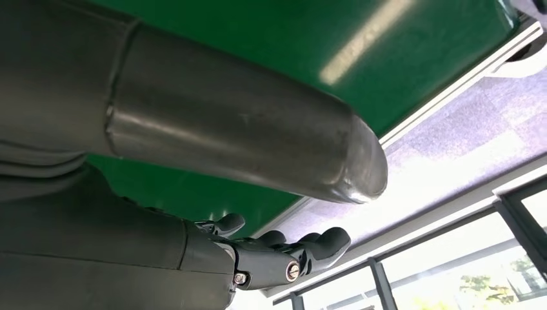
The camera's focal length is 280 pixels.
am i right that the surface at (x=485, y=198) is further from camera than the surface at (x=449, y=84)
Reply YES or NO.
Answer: YES
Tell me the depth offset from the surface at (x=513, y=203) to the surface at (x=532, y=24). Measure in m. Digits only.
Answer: -1.56
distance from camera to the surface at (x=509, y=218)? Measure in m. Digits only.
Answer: 2.06
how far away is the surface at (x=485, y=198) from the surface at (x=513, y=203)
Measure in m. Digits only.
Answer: 0.19
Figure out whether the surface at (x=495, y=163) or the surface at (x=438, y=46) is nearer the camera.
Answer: surface at (x=438, y=46)
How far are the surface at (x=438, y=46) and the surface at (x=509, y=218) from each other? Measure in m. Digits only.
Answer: 2.21
